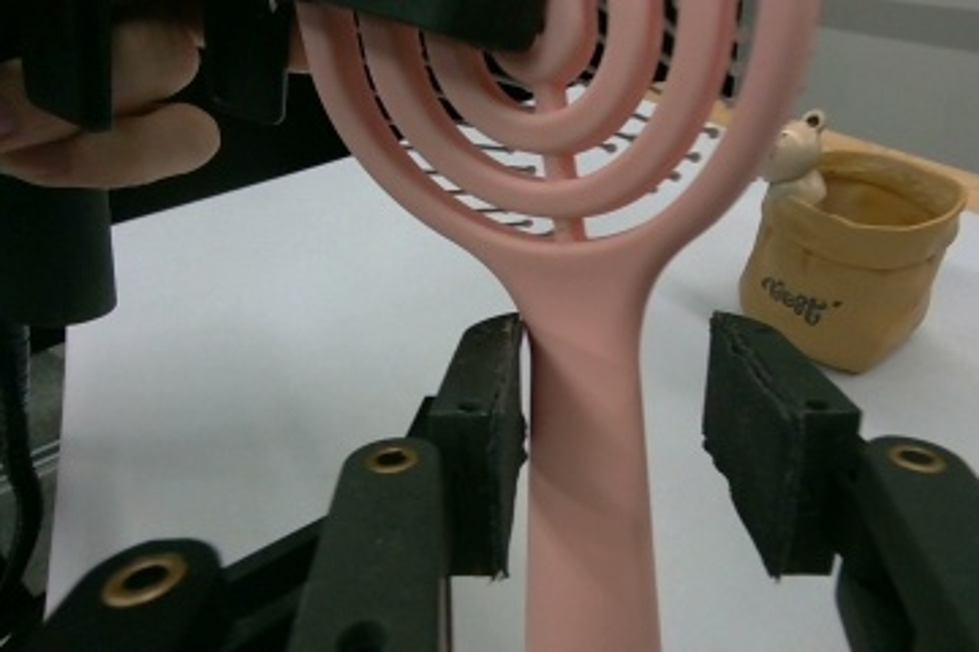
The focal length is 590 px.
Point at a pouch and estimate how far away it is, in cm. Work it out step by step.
Pixel: (852, 267)
Edge pixels: (762, 209), (930, 292)
Apparent size = √((930 − 762)² + (292 − 209)²) = 187 px
Actual size ≈ 7.8 cm
Distance from the camera = focal length × actual size ÷ apparent size = 590 × 7.8 ÷ 187 = 24.6 cm
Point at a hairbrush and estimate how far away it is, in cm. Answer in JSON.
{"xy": [588, 449], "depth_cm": 8.2}
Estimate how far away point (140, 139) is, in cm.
13.1
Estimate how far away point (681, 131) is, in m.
0.072
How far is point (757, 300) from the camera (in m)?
0.283
